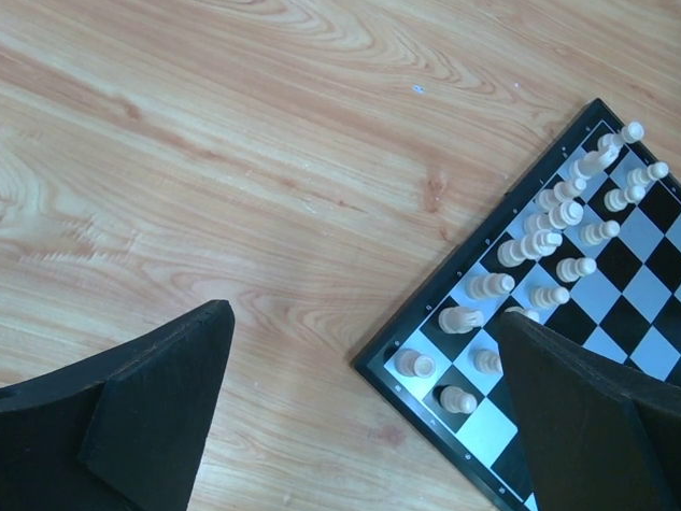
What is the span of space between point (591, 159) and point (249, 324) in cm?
25.8

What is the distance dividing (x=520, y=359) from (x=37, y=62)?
1.100 feet

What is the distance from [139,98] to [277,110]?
89 mm

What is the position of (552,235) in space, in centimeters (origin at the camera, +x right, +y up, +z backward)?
(12.2, 1.2, -26.0)

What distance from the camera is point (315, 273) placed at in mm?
308

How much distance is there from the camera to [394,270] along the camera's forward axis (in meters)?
0.317

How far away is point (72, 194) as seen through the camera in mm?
292

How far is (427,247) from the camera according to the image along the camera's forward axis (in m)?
0.323

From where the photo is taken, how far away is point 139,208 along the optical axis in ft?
0.975

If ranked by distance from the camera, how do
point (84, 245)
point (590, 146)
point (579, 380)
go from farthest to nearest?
point (590, 146) → point (84, 245) → point (579, 380)

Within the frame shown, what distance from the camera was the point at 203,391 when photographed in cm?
12.7

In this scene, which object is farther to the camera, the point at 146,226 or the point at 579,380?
the point at 146,226

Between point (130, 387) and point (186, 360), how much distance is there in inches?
1.01

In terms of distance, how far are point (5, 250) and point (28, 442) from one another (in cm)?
26.9

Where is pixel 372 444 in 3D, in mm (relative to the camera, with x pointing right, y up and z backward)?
(21, -122, -296)

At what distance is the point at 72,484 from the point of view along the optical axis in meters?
0.072

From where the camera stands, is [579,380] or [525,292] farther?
[525,292]

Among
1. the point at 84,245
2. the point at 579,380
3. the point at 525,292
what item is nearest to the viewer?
the point at 579,380

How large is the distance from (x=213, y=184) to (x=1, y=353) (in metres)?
0.155

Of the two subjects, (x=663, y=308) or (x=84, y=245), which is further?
(x=663, y=308)

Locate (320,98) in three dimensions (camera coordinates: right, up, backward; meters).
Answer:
(-0.014, 0.110, -0.328)

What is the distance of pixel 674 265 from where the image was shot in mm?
334

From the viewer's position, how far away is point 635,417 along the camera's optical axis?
0.070 metres
